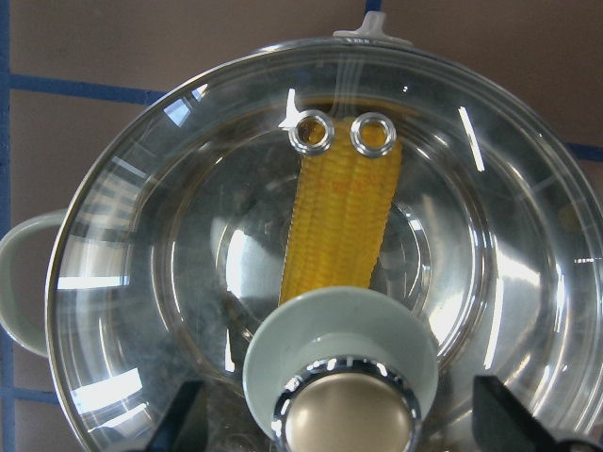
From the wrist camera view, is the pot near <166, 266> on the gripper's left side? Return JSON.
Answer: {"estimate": true}
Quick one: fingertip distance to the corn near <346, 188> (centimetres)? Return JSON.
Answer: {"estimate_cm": 9.5}
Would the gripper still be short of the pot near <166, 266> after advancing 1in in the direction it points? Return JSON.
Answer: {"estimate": true}
